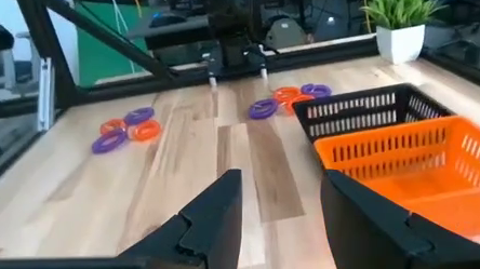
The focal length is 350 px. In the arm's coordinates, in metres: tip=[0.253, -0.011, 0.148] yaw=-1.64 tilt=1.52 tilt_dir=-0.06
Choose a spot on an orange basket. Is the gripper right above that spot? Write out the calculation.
Orange basket: at (434, 163)
Where the gripper would land: below the picture
Offset right in the picture: about 0.153 m
Offset up in the picture: about 0.219 m
Picture right, in the arm's axes = (cos(yaw), sin(yaw)) = (cos(-1.64), sin(-1.64)) = (-0.069, -0.998)
Picture up, in the arm's axes = (-sin(yaw), cos(yaw)) = (0.998, -0.069)
Move = offset right * picture right + offset up * picture up = 0.153 * (-0.069, -0.998) + 0.219 * (0.998, -0.069) = (0.208, -0.168) m
Goal = tip + move = (0.253, -0.011) + (0.208, -0.168) = (0.461, -0.179) m
Length of the move = sqrt(0.208^2 + (-0.168)^2) = 0.267 m
Lined up (within 0.02 m)? 0.267 >= 0.02, so no
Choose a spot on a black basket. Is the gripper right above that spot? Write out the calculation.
Black basket: at (385, 106)
Where the gripper would land: below the picture
Offset right in the picture: about 0.140 m
Offset up in the picture: about 0.327 m
Picture right, in the arm's axes = (cos(yaw), sin(yaw)) = (cos(-1.64), sin(-1.64)) = (-0.069, -0.998)
Picture up, in the arm's axes = (-sin(yaw), cos(yaw)) = (0.998, -0.069)
Move = offset right * picture right + offset up * picture up = 0.140 * (-0.069, -0.998) + 0.327 * (0.998, -0.069) = (0.317, -0.162) m
Goal = tip + move = (0.253, -0.011) + (0.317, -0.162) = (0.570, -0.173) m
Length of the move = sqrt(0.317^2 + (-0.162)^2) = 0.356 m
Lined up (within 0.02 m)? 0.356 >= 0.02, so no
